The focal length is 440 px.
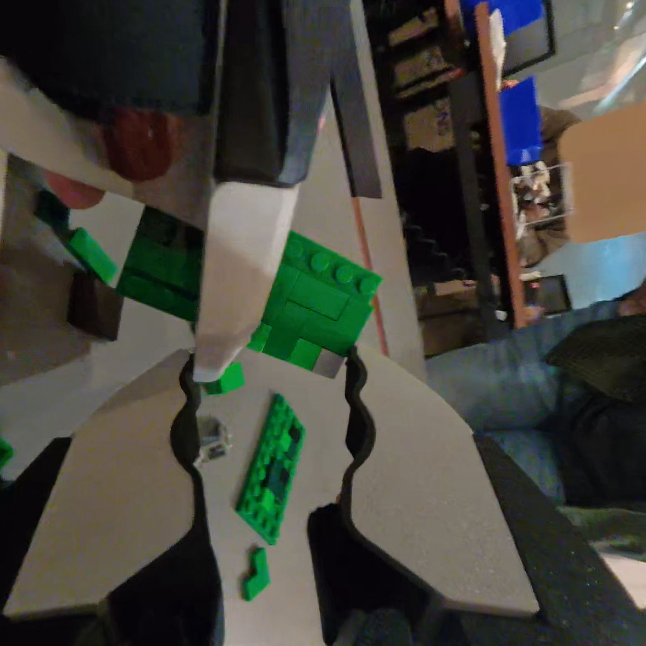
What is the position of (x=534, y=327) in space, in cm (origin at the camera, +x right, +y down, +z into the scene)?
(36.5, 1.8, 82.6)

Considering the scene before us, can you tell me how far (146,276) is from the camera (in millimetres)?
106

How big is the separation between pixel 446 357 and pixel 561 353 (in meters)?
0.20

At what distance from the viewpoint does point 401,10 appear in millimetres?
1792

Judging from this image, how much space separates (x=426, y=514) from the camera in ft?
0.24

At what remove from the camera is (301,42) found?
0.07 metres

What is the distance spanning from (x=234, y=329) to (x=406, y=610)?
0.06 meters

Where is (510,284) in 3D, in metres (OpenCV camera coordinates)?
(0.605, -0.106, 1.565)

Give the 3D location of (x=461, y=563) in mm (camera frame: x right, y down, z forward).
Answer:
(21, 37, 65)

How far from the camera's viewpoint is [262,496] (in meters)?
0.18

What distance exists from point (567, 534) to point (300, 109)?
0.08 m

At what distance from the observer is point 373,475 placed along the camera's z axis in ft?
0.27

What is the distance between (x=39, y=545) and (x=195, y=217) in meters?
0.07

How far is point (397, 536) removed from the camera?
0.226 feet

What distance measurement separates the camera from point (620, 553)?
0.69 m

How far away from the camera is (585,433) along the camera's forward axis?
0.72 meters
